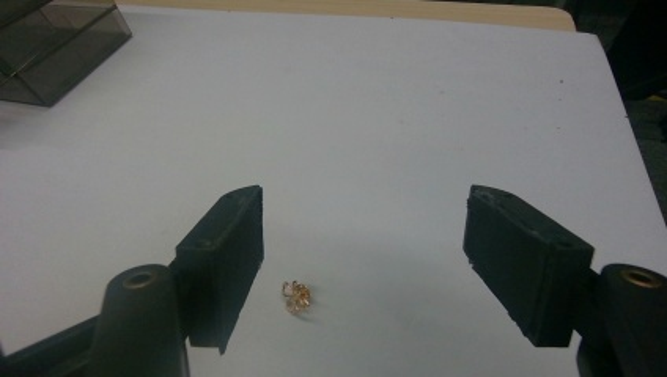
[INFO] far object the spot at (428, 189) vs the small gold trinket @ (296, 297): The spot at (428, 189).
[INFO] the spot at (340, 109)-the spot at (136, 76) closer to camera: The spot at (340, 109).
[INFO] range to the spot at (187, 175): 25.7 cm.
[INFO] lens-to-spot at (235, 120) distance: 29.1 cm.
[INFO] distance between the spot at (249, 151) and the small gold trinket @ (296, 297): 12.8 cm.
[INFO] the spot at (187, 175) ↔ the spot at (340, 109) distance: 13.3 cm.
